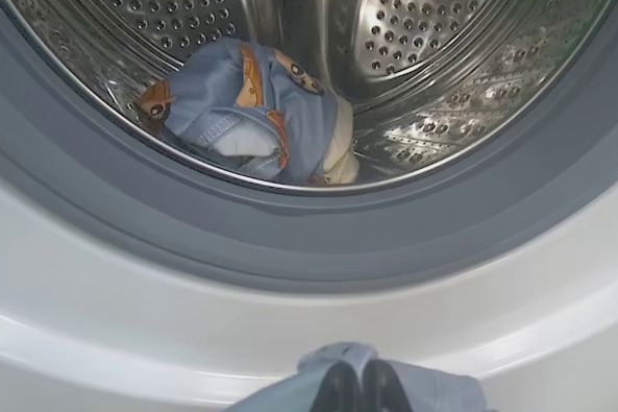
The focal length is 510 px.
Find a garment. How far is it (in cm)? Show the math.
Position in the image: (238, 108)
Opposite edges: (176, 72), (357, 162)
Apparent span = √((357 − 176)² + (162 − 72)²) = 202 px
Actual span ≈ 13.9 cm
Depth = focal length × actual span ÷ apparent span = 510 × 13.9 ÷ 202 = 35.1 cm
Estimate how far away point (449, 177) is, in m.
0.30
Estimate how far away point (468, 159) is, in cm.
30.0
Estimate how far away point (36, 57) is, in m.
0.22
